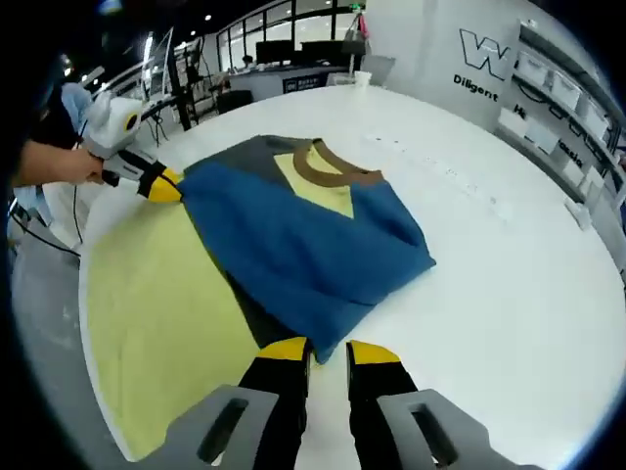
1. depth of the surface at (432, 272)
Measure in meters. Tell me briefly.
In camera coordinates, the surface at (432, 272) has a depth of 0.172 meters.
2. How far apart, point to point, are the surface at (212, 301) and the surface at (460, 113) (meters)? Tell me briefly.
distance from the surface at (212, 301) to the surface at (460, 113) is roughly 2.586 meters
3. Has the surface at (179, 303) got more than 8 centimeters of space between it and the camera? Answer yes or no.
yes
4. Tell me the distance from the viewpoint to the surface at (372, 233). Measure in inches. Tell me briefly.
In this image, the depth of the surface at (372, 233) is roughly 7.1 inches.
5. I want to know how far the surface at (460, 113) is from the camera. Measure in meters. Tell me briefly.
Measured from the camera, the surface at (460, 113) is 1.559 meters away.
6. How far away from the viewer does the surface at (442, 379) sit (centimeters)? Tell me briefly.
The estimated depth of the surface at (442, 379) from the camera is 11.4 centimeters.
